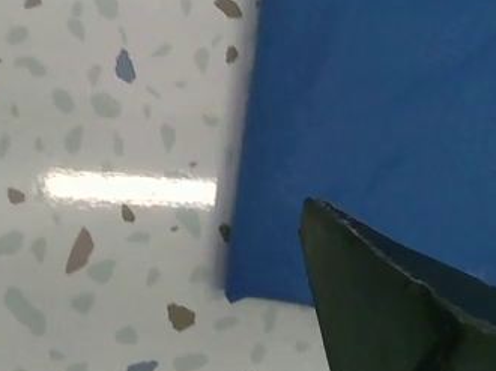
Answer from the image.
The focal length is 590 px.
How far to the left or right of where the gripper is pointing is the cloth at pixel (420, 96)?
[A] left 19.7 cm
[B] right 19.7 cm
B
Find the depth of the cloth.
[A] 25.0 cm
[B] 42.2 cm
B
